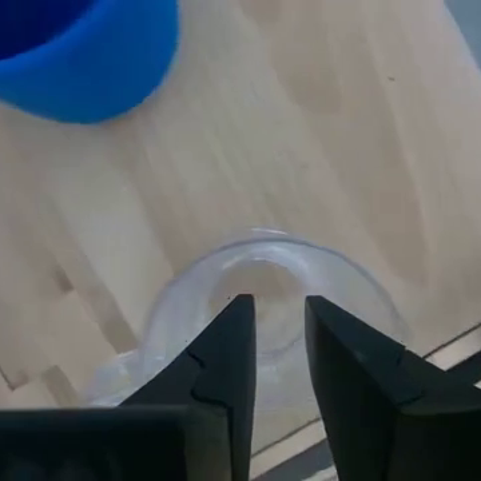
### The royal-blue mug is to the right of the end effector, true? Format: JSON
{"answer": false}

### How far should I advance the hand so its fingertips are level with the royal-blue mug in cm? Format: JSON
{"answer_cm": 2.2}

### Find the gripper-frame vertical offset from the pointing axis to the royal-blue mug. Report lengths in cm. Format: JSON Count down as positive.
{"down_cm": -6.0}

